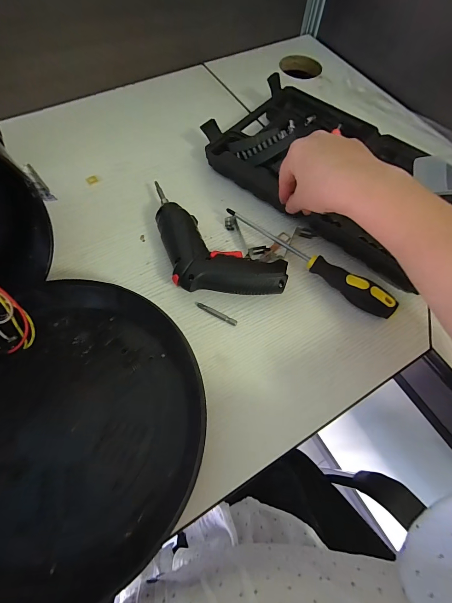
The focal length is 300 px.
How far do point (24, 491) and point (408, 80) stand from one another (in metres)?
0.775

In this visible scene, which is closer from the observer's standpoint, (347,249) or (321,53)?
(347,249)

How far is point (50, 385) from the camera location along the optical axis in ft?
0.940

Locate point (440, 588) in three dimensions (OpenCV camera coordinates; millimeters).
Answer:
(126, 169, 176)

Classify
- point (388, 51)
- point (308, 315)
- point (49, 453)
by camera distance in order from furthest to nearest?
point (388, 51)
point (308, 315)
point (49, 453)

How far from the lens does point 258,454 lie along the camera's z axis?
28.0 centimetres

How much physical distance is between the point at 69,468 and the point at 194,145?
1.429 ft

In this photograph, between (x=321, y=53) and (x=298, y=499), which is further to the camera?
(x=321, y=53)

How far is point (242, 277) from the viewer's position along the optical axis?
32.3 cm

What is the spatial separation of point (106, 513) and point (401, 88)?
29.43 inches

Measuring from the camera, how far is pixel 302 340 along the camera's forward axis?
0.323 meters

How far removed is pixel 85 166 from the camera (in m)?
0.429

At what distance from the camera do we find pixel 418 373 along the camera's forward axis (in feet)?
1.379

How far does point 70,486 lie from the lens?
0.823 ft

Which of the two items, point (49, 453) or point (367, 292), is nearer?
point (49, 453)

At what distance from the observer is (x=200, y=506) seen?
255mm

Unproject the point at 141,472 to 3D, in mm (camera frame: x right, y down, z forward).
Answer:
(-72, 147, 258)

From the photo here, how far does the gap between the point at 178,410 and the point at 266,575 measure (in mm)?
139

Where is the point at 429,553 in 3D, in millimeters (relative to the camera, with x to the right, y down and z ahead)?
(133, 165, 195)

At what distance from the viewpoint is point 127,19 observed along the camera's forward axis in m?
0.572

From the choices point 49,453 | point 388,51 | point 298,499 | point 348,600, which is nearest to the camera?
point 348,600

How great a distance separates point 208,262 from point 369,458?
62.5 centimetres

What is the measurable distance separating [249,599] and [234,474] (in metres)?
0.082
